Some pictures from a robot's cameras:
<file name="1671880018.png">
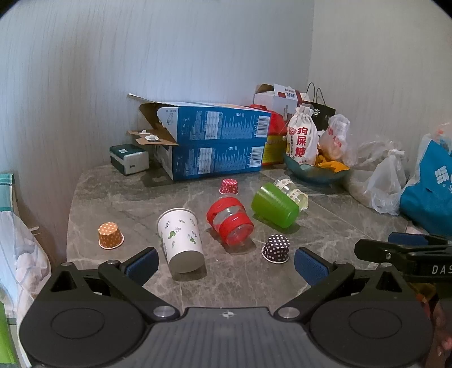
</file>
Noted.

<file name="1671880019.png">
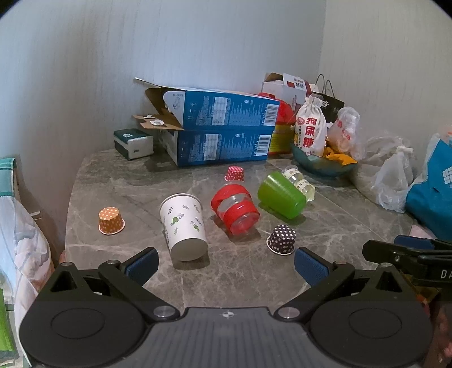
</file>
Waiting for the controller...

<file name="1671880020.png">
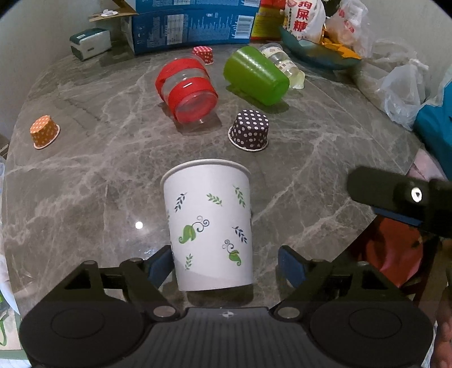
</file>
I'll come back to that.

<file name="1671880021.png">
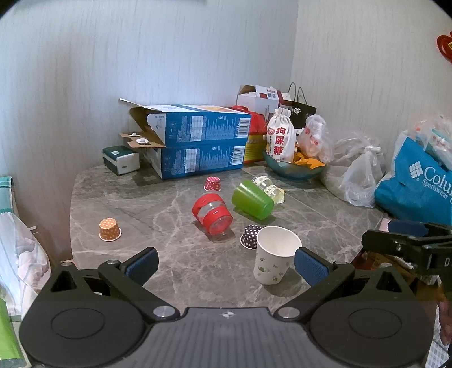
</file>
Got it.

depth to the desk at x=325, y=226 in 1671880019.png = 15.8 inches
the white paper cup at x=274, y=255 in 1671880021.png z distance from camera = 11.1 inches
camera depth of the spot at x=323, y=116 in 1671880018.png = 36.3 inches
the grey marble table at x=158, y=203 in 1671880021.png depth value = 19.8 inches
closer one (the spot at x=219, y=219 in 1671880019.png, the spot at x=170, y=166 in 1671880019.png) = the spot at x=219, y=219 in 1671880019.png
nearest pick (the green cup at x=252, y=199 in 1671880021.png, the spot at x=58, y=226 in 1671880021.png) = the green cup at x=252, y=199 in 1671880021.png
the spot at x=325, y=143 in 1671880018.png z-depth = 25.1 inches
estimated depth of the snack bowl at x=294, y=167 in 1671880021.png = 25.8 inches
